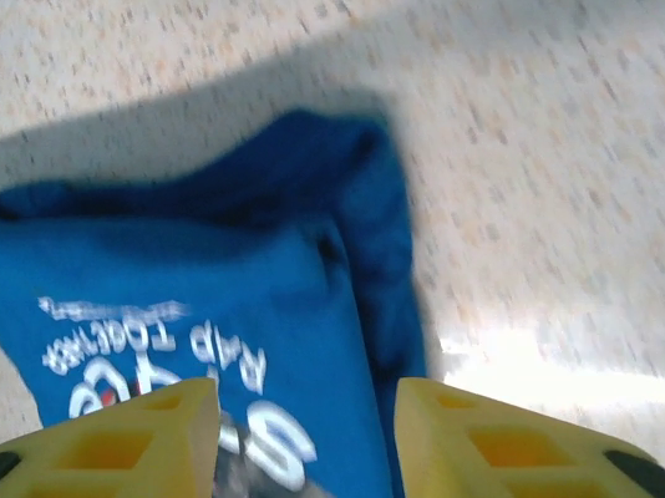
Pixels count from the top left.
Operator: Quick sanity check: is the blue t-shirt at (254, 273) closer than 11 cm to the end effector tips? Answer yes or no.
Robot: yes
